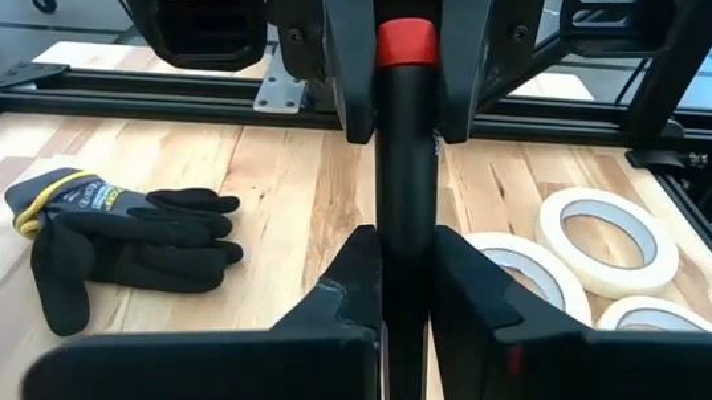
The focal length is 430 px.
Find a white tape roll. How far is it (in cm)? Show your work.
Pixel: (614, 281)
Endpoints: (557, 192), (658, 290)
Size in the image = √((658 − 557)² + (290 − 192)²) = 141 px
Actual size ≈ 11.2 cm
Depth = focal length × actual size ÷ size in the image = 430 × 11.2 ÷ 141 = 34.2 cm
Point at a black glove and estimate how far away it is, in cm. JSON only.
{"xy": [134, 240], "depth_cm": 31.5}
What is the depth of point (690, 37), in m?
0.41
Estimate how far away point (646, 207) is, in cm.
42.2
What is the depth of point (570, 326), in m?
0.06
